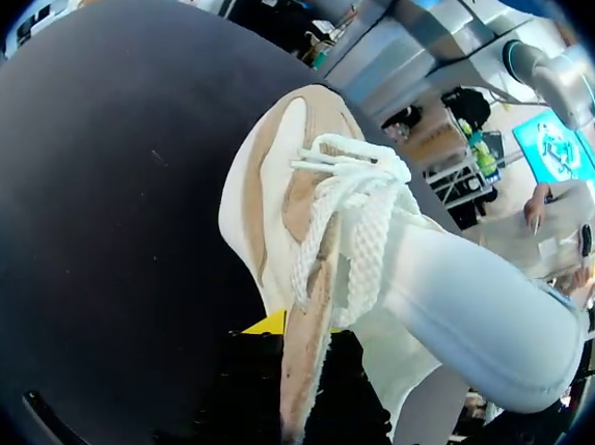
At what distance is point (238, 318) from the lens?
0.176 meters

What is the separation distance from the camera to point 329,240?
0.073 m

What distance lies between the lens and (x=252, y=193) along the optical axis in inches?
4.59

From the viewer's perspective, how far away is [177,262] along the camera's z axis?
6.48 inches

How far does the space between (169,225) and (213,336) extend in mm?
104

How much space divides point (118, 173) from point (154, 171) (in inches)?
1.51

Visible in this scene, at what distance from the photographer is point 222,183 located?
0.208 m

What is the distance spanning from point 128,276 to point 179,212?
0.075 metres

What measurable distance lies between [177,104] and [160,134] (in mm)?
51

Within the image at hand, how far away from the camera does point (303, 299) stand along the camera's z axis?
69 mm

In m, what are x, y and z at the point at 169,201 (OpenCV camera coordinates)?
(-0.116, -0.019, 0.176)

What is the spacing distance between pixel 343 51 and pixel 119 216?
77.7 centimetres

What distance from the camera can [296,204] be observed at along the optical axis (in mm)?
94

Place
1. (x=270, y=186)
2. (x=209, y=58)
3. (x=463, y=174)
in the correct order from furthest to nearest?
1. (x=463, y=174)
2. (x=209, y=58)
3. (x=270, y=186)

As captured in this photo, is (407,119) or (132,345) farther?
(407,119)

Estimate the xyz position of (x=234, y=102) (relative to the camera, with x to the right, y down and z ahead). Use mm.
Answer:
(-81, -157, 246)

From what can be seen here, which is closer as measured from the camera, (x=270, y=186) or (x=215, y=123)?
(x=270, y=186)

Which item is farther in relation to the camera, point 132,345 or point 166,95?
point 166,95

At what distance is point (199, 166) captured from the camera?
0.200 meters

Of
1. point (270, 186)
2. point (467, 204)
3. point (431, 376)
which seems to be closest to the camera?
point (270, 186)

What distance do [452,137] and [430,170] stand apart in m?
0.441

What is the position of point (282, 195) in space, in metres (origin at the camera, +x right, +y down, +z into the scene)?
(-0.007, -0.012, 0.100)

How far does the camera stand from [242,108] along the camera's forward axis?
249mm
